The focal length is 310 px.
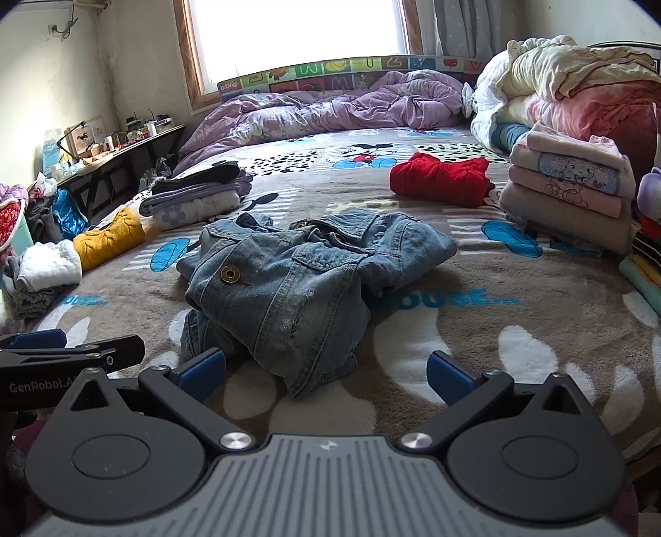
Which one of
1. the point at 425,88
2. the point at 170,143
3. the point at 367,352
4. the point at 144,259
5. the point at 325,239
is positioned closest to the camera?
the point at 367,352

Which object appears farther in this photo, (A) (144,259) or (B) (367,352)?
(A) (144,259)

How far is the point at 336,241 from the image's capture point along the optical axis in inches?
13.35

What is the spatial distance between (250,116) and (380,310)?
5.264 feet

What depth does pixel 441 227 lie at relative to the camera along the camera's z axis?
48.7 cm

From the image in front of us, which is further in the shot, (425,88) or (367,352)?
(425,88)

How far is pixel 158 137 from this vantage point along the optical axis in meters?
1.661

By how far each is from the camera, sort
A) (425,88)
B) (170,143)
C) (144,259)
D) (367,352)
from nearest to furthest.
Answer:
(367,352), (144,259), (425,88), (170,143)

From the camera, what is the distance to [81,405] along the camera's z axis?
0.199 feet

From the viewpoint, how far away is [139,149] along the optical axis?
1956 millimetres

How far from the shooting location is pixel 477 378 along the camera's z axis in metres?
0.092

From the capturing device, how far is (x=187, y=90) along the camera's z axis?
1.717 meters

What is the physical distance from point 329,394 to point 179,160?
2017 millimetres

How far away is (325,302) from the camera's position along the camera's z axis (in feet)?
0.860

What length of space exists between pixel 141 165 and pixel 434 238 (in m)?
2.486

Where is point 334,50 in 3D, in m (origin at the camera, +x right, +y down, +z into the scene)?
(0.050, -1.458, 1.571)

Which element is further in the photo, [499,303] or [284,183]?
[284,183]

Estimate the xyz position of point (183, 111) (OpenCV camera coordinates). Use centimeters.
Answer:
(-102.7, -120.3, 180.7)

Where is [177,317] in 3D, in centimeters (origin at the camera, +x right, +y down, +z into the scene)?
(-20.3, 5.3, 38.3)

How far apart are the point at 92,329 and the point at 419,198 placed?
65.1cm

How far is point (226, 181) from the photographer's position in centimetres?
67.4

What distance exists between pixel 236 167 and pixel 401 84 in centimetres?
128.7

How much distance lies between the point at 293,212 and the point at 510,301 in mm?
442
